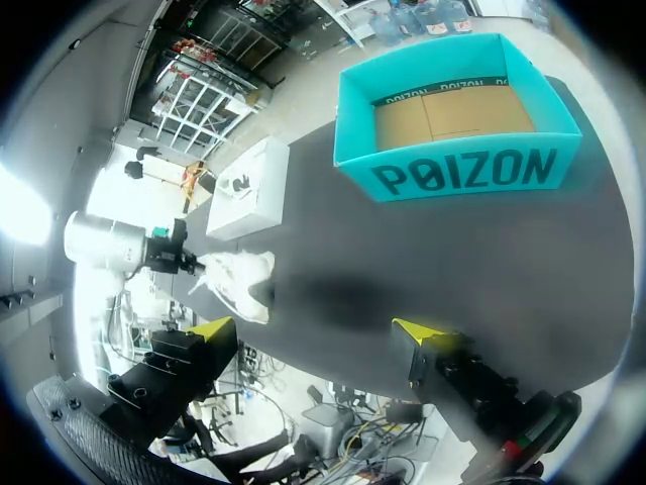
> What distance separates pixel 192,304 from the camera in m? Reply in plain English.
The camera is separated from pixel 192,304 by 1.07 meters.
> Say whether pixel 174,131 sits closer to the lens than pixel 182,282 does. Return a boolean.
false
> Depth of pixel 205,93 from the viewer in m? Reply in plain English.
Along the camera's viewing axis, pixel 205,93 is 2.89 meters out.
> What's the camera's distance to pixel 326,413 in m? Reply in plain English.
In this image, the depth of pixel 326,413 is roughly 0.95 meters.
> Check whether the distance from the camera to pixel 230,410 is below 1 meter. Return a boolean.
false
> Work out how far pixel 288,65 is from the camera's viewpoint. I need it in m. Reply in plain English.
The distance from the camera to pixel 288,65 comes out to 2.92 meters.
